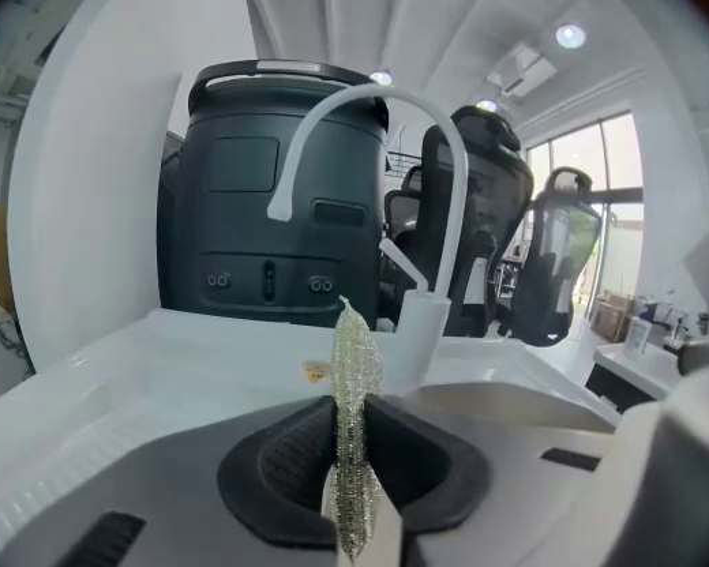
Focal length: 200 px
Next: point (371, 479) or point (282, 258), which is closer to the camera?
Comparing how far point (371, 479) and point (282, 258) are from the camera, the nearer is point (371, 479).
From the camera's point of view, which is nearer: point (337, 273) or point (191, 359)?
Point (337, 273) and point (191, 359) differ in depth, and the closer of them is point (191, 359).
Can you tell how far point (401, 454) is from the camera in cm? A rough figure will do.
The distance between the camera and point (401, 454) comes out to 7 cm.
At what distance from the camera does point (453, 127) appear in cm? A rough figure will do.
Looking through the camera, point (453, 127) is about 20 cm away.
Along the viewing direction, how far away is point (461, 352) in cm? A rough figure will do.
Point (461, 352) has a depth from the camera of 30 cm.
